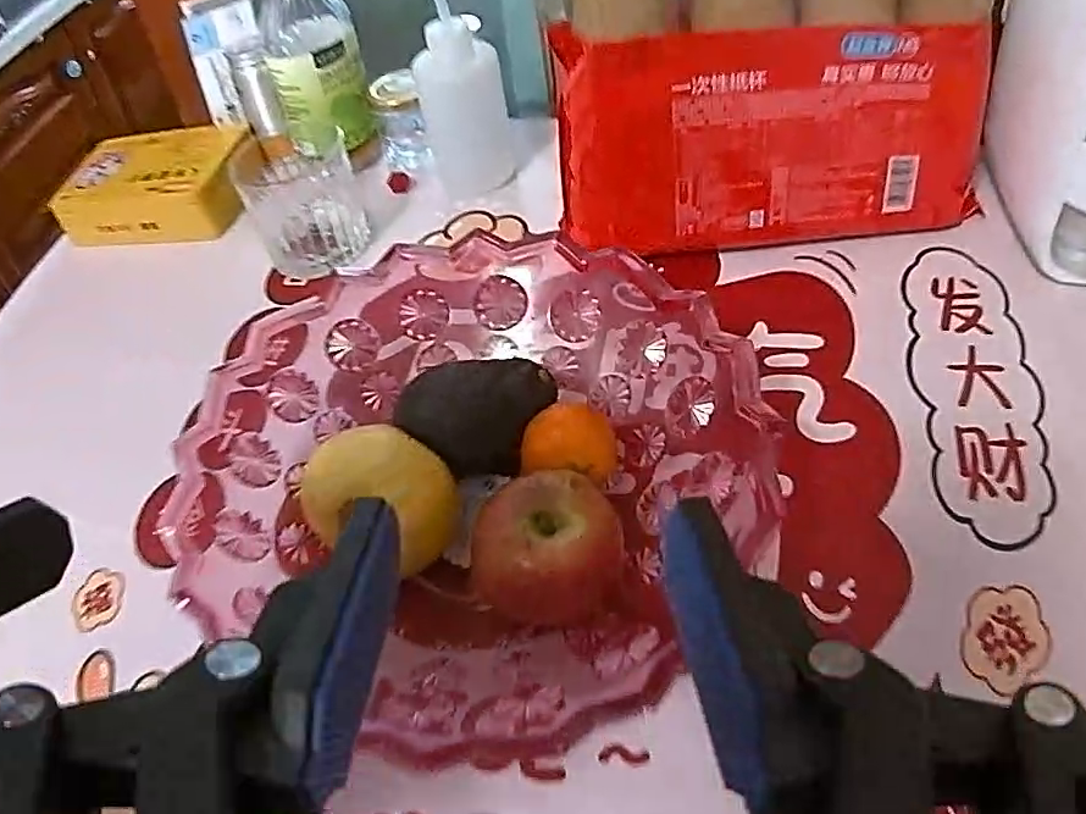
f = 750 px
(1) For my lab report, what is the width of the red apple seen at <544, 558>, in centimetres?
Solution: About 6.1cm
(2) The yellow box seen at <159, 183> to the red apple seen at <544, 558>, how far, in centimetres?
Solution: About 45.4cm
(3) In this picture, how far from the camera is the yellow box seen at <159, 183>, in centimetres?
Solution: About 54.4cm
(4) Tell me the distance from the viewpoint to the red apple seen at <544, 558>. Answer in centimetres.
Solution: About 27.8cm
